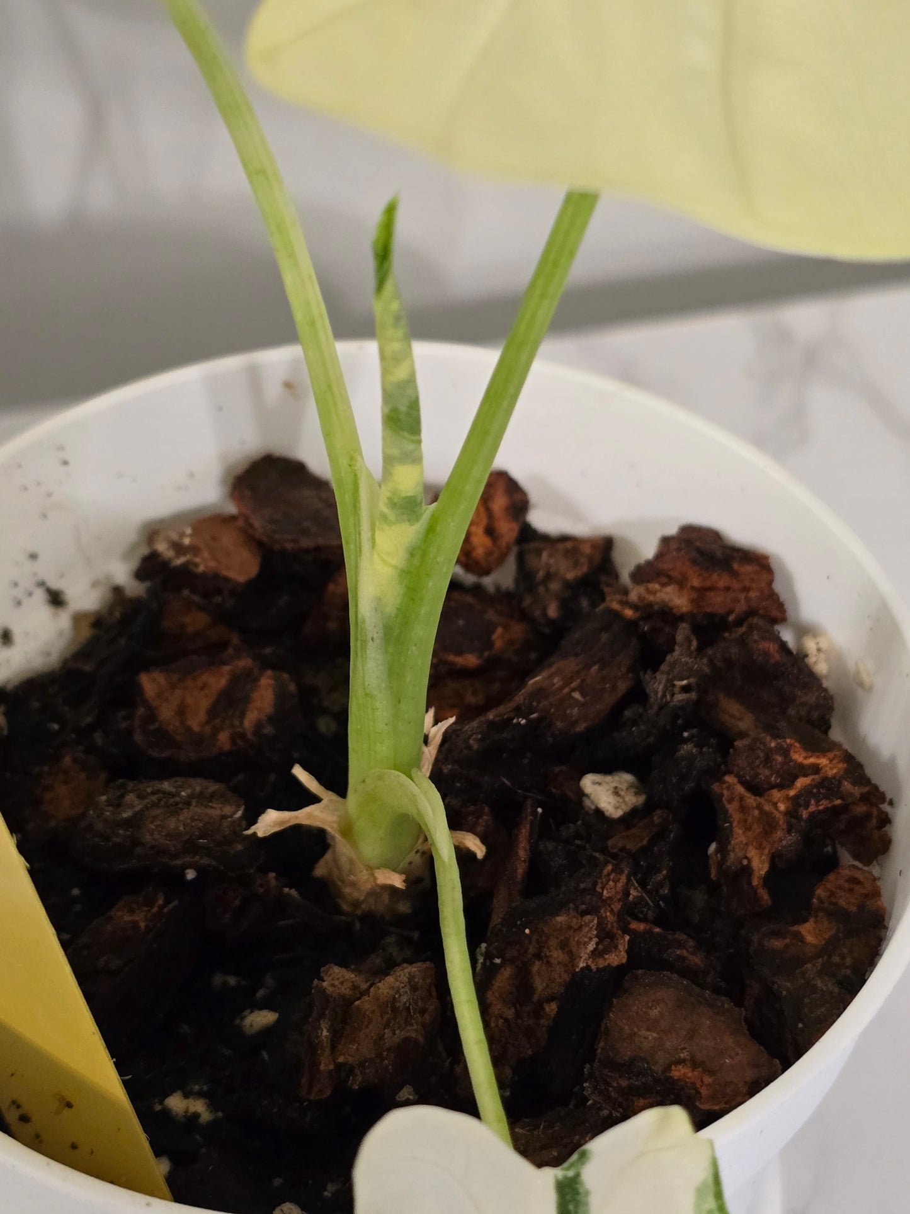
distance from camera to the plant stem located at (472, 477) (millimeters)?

204 mm

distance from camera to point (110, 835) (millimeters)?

253 mm

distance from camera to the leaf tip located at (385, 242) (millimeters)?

167 mm

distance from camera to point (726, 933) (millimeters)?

245 mm

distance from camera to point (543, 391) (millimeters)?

283 mm

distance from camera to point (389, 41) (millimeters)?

147 mm

